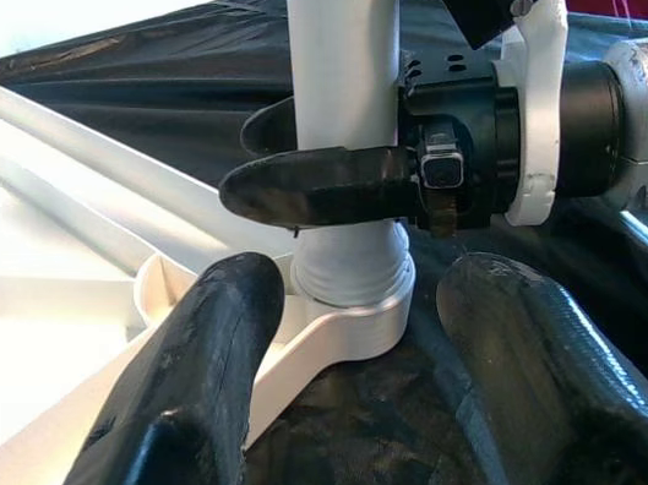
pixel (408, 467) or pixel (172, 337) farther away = pixel (408, 467)
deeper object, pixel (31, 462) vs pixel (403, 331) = pixel (403, 331)
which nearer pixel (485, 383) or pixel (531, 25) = pixel (485, 383)
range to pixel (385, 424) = 18.7 cm
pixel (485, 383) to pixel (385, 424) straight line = 11.3 cm
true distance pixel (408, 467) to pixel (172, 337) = 13.4 cm
